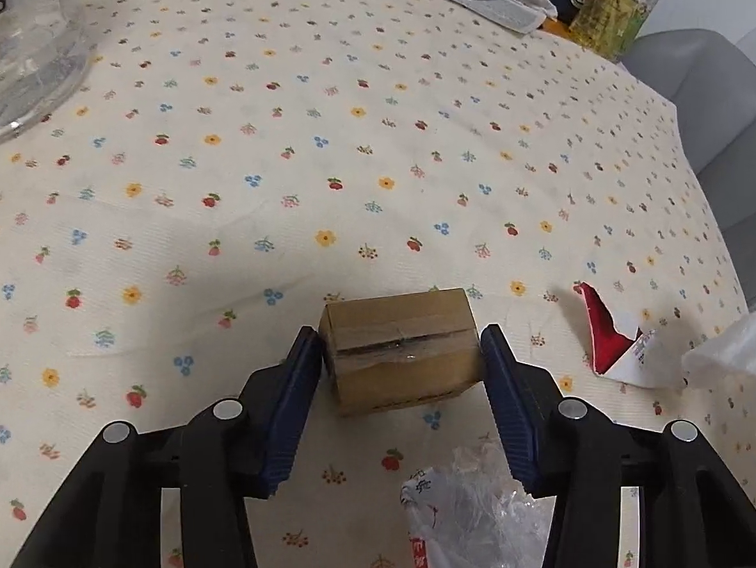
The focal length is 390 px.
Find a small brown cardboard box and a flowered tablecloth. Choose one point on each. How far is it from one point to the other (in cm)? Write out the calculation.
Small brown cardboard box: pixel (399, 319), depth ≈ 11.7 cm
Flowered tablecloth: pixel (335, 114), depth ≈ 20.6 cm
Gap in the image plane ≈ 9.8 cm
Depth gap = 20.6 − 11.7 = 8.9 cm
Distance = √(gap in the image plane² + depth gap²) = √(9.8² + 8.9²) = 13.2 cm
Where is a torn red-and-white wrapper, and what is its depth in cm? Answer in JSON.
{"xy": [616, 345], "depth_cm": 15.9}
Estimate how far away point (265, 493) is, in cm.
6.3
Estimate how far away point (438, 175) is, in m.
0.202
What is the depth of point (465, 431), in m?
0.130
